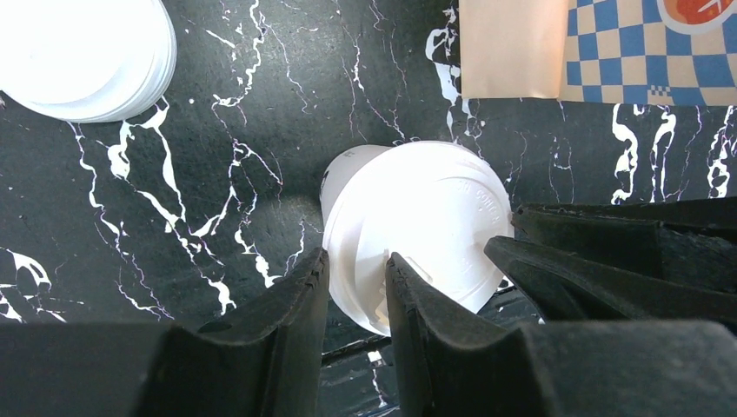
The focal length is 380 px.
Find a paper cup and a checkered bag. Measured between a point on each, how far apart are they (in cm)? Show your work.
Paper cup: at (415, 201), depth ≈ 15.0 cm
Checkered bag: at (651, 48), depth ≈ 13.9 cm
Offset in the image plane ≈ 10.4 cm
Depth offset = 15.0 - 13.9 = 1.1 cm
Total distance = √(offset in the image plane² + depth offset²) = √(10.4² + 1.1²) = 10.5 cm
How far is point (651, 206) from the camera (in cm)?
12.0
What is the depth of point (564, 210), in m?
0.142
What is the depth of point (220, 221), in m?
0.253
